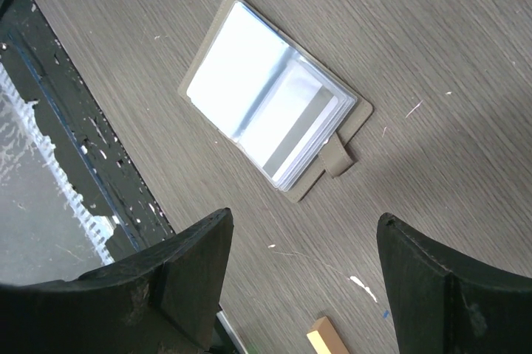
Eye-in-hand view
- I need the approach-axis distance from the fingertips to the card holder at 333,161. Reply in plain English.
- For the fingertips to be even with the card holder at 333,161, the arm must advance 8.7 centimeters.
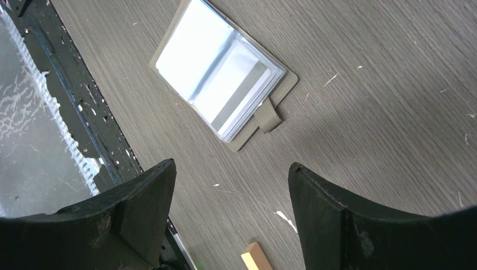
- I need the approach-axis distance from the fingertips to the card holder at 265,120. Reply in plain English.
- For the fingertips to be even with the card holder at 265,120, the arm must advance 8.5 centimeters.
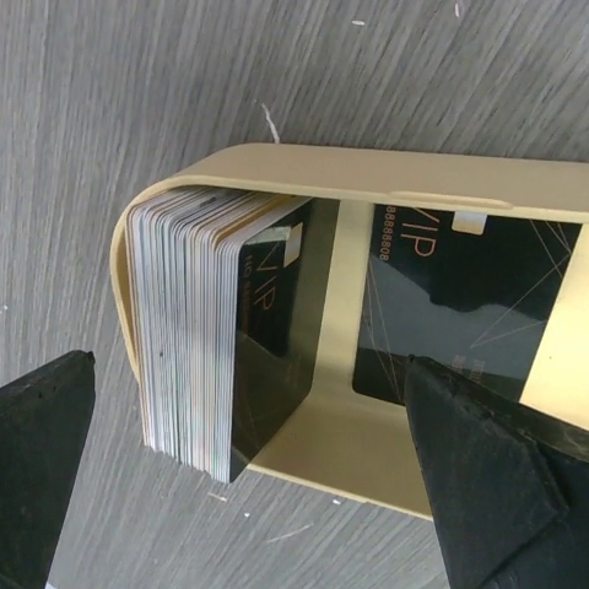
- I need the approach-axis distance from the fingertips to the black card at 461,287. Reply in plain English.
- For the fingertips to be even with the black card at 461,287, the arm must advance 2.2 centimeters.
